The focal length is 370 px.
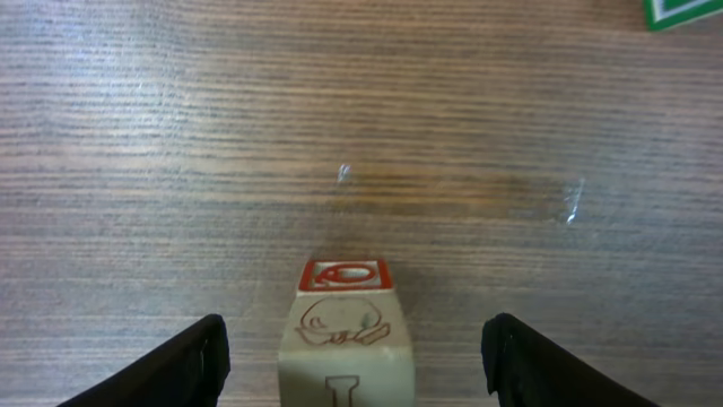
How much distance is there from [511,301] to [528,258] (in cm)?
1.8

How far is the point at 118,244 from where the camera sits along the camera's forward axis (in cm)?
13.4

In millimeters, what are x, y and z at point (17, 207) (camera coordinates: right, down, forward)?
(-124, 1, 131)

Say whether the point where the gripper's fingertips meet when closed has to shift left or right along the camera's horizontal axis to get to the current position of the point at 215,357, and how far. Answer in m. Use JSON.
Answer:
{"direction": "left", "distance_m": 0.035}

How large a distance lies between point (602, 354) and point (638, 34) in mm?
123

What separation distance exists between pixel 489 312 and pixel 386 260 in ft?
0.151

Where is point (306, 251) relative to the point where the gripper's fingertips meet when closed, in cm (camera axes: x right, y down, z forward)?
(-2.0, -1.6, 4.2)

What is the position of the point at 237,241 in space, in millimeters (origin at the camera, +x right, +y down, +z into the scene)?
(-46, 14, 135)

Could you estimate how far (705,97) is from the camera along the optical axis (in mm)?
132

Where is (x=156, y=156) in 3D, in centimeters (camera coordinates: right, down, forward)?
(-7.3, -1.7, 12.9)

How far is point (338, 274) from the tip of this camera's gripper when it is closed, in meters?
0.030

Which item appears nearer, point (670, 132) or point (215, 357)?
point (215, 357)

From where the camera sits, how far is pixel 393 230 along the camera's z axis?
0.448 feet

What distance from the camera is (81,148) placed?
12.8cm

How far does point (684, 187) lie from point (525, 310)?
7.5 cm

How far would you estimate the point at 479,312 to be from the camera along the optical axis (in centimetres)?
14.3

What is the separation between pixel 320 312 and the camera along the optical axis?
0.317ft

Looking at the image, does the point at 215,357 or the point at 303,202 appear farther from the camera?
the point at 303,202

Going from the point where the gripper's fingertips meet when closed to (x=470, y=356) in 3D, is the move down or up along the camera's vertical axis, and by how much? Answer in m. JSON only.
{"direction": "down", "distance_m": 0.027}

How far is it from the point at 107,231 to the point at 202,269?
0.037m

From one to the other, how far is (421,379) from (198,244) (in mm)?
102

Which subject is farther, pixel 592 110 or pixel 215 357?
pixel 592 110

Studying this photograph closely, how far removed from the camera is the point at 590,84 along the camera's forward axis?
0.428 ft

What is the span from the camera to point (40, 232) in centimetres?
13.2

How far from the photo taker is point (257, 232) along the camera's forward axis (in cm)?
13.5
